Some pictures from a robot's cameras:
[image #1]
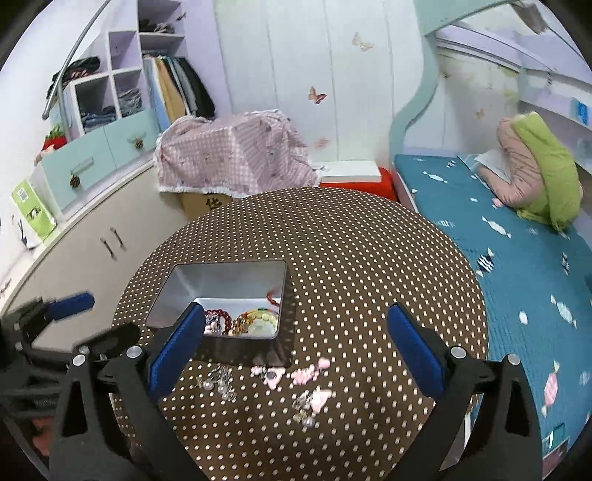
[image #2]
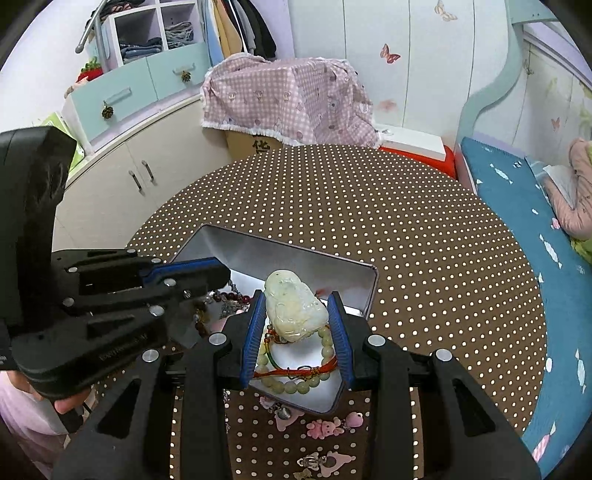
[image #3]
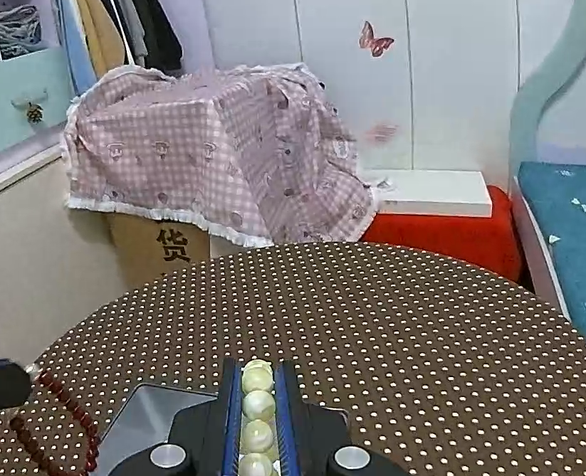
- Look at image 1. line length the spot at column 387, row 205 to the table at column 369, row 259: 16.7 centimetres
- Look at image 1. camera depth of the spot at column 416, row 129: 128.8 centimetres
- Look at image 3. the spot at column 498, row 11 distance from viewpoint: 125.7 centimetres
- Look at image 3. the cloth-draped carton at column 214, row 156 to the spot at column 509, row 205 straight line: 107.0 centimetres
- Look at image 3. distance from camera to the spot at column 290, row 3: 144.8 centimetres
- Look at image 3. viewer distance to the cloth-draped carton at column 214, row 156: 99.4 centimetres
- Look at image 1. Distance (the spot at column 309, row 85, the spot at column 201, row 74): 78.2 centimetres
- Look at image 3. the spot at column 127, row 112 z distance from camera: 104.1 centimetres
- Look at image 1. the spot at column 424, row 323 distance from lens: 21.9 centimetres
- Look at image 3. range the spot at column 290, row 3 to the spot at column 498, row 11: 74.5 centimetres
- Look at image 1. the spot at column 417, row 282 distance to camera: 26.7 centimetres
